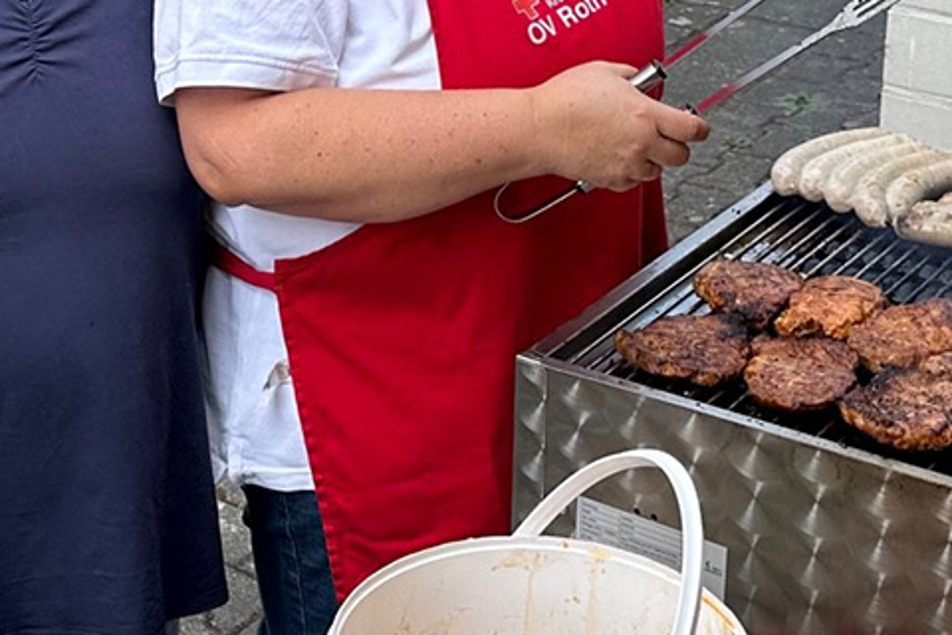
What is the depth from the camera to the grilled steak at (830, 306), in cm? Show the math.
Opposite edges: (790, 298), (888, 303)
Physical span across the view: about 10.9 cm
Span in pixels = sqrt((888 - 790)^2 + (303 - 298)^2) = 98 px
Focal length: about 2270 px
Depth = focal length * physical span / span in pixels = 2270 * 10.9 / 98 = 252.5 cm
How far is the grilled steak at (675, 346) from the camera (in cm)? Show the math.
Opposite edges: (616, 349), (751, 349)
Physical span across the view: about 14.2 cm
Span in pixels = 751 - 616 = 135 px
Depth = focal length * physical span / span in pixels = 2270 * 14.2 / 135 = 238.8 cm
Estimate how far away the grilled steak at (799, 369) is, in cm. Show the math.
Opposite edges: (742, 373), (858, 373)
Physical span across the view: about 11.8 cm
Span in pixels = 858 - 742 = 116 px
Depth = focal length * physical span / span in pixels = 2270 * 11.8 / 116 = 230.9 cm
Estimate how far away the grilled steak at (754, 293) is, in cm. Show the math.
Opposite edges: (696, 270), (786, 305)
Physical span across the view: about 10.9 cm
Span in pixels = sqrt((786 - 696)^2 + (305 - 270)^2) = 97 px
Depth = focal length * physical span / span in pixels = 2270 * 10.9 / 97 = 255.1 cm
